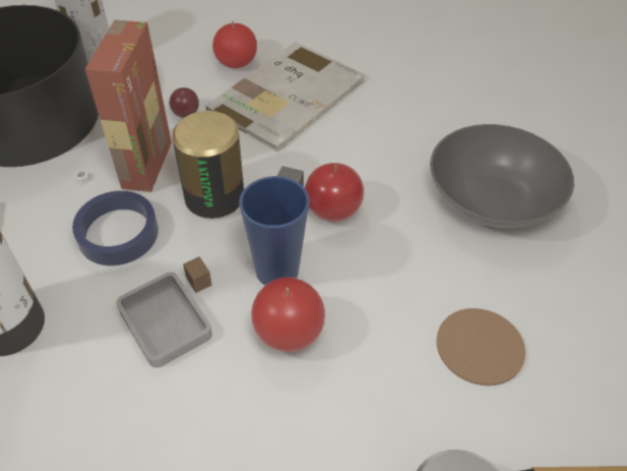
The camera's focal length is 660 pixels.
In this picture, how far from the camera is the book at (x=287, y=95)? Roughly is fine. Answer in a sentence.
In this image, the depth of the book at (x=287, y=95) is roughly 0.91 m.
What depth does the camera see the tray at (x=164, y=319) at? Roughly is fine. Answer in a sentence.
The picture puts the tray at (x=164, y=319) at a depth of 0.68 m.
Depth check: is the point at (x=541, y=259) in front of the point at (x=275, y=28) from the camera's point of view? Answer yes or no.
yes
